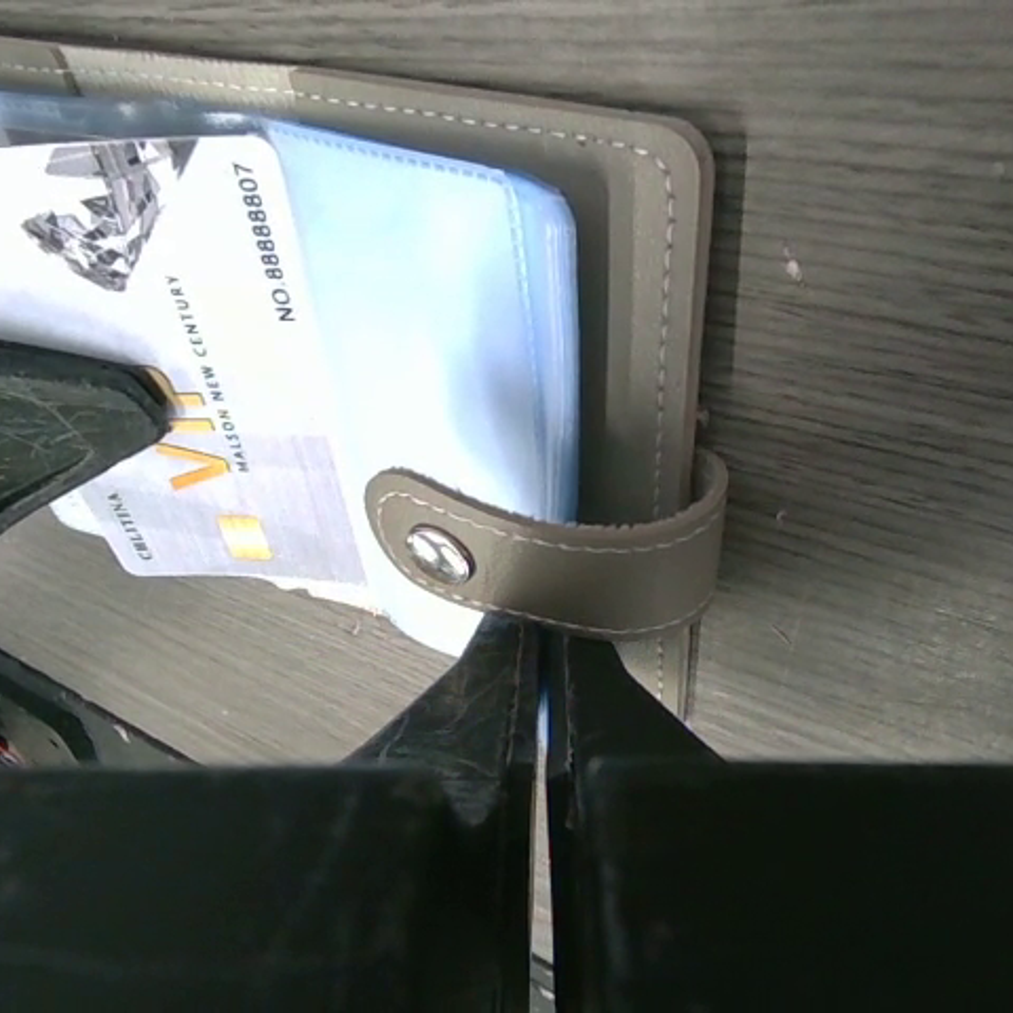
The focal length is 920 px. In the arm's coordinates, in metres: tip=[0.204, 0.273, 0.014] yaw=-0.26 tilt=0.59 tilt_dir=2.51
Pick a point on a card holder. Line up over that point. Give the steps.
Card holder: pixel (625, 159)
Going straight down, the gripper lands at: (567, 591)
Error right in the image ~ 0.010 m
Error up in the image ~ 0.075 m
Image right, in the arm's axes = (cos(yaw), sin(yaw)) = (cos(-0.26), sin(-0.26)) = (0.966, -0.257)
Image up, in the arm's axes = (-sin(yaw), cos(yaw)) = (0.257, 0.966)
Move = error right * image right + error up * image up = 0.010 * (0.966, -0.257) + 0.075 * (0.257, 0.966) = (0.029, 0.070) m
Goal = tip + move = (0.204, 0.273) + (0.029, 0.070) = (0.233, 0.343) m
Distance to move = sqrt(0.029**2 + 0.070**2) = 0.076 m
Already lined up (within 0.02 m)? 0.076 >= 0.02, so no
